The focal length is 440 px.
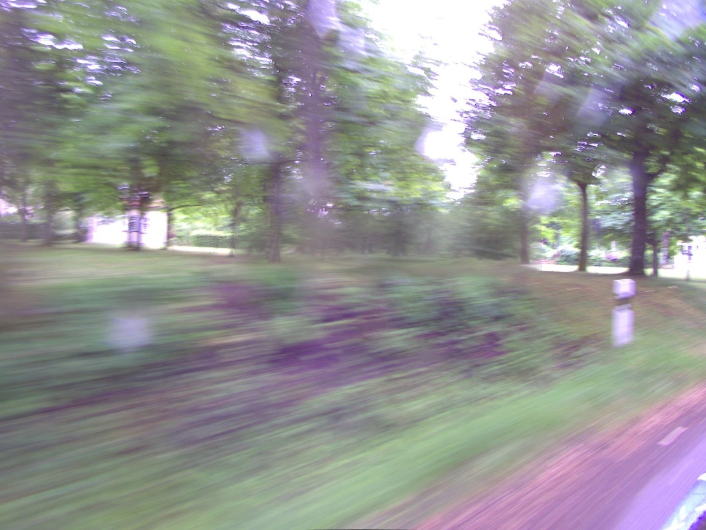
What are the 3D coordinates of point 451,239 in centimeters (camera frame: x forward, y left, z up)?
(5541, -1251, 313)

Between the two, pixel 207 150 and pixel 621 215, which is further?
pixel 621 215

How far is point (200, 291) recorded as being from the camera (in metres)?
5.54

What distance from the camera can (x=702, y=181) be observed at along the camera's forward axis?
47.5 feet

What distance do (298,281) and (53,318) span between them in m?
2.69

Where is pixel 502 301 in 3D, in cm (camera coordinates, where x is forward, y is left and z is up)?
(748, -257, -61)

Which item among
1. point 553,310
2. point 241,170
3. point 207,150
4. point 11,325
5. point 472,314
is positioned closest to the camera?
point 11,325

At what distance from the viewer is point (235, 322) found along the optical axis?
5.00 meters

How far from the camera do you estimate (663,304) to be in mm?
9424

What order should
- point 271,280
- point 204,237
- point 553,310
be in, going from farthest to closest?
1. point 204,237
2. point 553,310
3. point 271,280

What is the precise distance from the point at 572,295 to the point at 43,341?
8.89m

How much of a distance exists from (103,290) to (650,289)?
11147 millimetres

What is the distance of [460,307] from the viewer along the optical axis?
695 centimetres

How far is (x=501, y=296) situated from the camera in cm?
812

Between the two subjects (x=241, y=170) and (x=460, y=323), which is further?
(x=241, y=170)

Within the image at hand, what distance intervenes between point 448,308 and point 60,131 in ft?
19.9

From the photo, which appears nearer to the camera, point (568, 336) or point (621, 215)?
point (568, 336)

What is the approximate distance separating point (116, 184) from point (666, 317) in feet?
82.6

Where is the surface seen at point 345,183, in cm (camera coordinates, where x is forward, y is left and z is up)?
(3123, 53, 560)

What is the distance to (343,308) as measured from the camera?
603cm

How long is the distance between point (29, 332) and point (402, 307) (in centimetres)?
436

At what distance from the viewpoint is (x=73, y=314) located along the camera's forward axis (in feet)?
14.0

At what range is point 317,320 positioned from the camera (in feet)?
18.7
